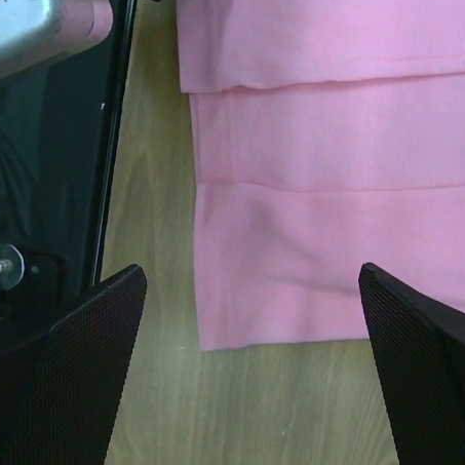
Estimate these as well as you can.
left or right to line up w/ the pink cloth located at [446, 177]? Right
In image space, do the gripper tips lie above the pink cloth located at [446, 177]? No
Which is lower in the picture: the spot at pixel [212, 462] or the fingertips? The spot at pixel [212, 462]
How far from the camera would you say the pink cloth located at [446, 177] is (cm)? 23 cm
